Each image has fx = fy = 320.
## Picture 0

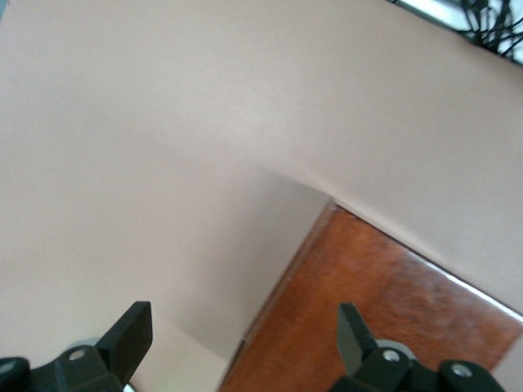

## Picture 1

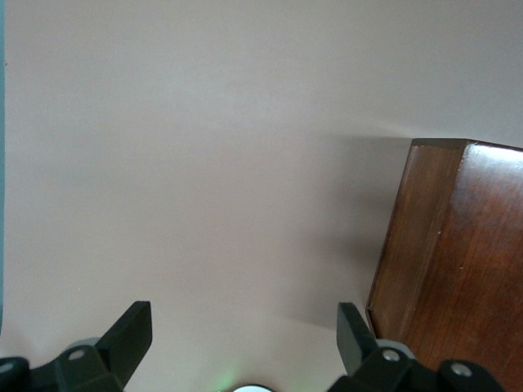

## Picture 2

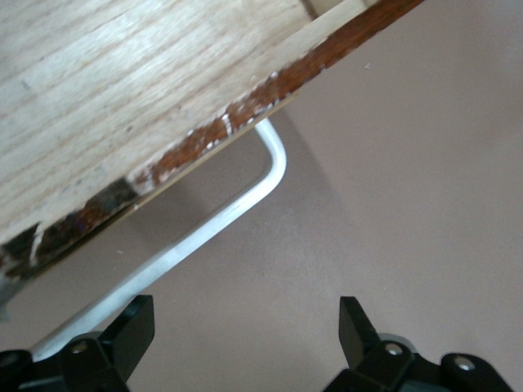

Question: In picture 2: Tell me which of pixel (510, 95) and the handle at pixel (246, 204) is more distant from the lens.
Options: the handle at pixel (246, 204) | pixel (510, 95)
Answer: pixel (510, 95)

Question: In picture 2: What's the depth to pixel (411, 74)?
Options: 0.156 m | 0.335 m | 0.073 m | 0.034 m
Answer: 0.335 m

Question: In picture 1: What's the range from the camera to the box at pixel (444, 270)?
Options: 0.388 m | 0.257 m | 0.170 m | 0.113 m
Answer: 0.388 m

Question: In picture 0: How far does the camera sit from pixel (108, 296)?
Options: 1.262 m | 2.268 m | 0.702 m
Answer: 0.702 m

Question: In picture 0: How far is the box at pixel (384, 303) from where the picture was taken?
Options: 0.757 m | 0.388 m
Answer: 0.388 m

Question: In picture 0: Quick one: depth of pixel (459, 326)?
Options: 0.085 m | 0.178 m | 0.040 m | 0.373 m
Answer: 0.373 m

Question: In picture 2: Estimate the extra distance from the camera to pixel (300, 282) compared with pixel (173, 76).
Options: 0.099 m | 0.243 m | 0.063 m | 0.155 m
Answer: 0.155 m

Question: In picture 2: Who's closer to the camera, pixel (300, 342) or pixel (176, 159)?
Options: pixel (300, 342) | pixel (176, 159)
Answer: pixel (176, 159)

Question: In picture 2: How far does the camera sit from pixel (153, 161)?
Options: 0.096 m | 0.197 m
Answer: 0.096 m

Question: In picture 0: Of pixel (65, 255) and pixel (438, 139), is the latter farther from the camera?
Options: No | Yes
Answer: No

